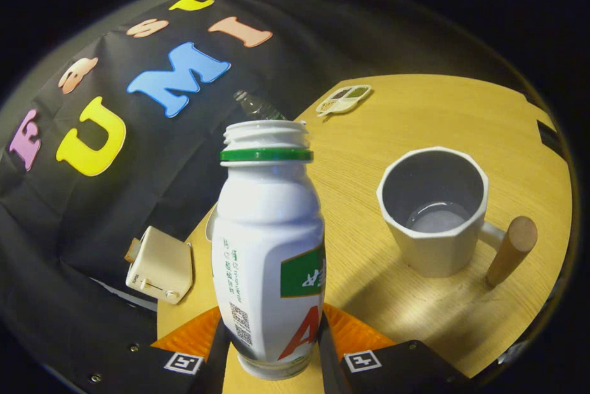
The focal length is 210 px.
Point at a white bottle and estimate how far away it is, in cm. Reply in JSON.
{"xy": [268, 241], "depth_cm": 7.3}
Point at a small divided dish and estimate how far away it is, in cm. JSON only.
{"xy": [344, 98], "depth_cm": 49.7}
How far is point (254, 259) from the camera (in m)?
0.075
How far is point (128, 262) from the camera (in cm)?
72.9
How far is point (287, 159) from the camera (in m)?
0.073
